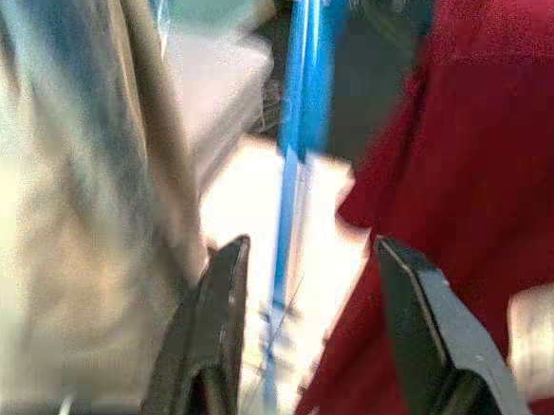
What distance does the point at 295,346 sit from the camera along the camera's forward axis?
82.0 cm

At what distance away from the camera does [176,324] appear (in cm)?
7.3

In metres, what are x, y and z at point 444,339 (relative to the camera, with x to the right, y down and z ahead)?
(0.031, 0.024, 0.071)

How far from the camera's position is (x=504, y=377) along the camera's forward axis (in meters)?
0.066

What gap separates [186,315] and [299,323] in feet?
2.629

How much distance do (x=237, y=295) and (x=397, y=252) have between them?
4.1 centimetres

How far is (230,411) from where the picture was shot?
0.069 meters

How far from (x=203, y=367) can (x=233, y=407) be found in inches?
0.48

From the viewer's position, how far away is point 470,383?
0.067 meters

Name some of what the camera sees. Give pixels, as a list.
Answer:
- blue hanger (293,165)

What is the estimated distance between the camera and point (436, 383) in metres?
0.071

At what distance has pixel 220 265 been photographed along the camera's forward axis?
0.272ft

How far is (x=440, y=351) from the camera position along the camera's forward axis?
70mm

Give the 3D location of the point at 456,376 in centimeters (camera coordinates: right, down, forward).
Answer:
(3.1, 2.9, 6.7)
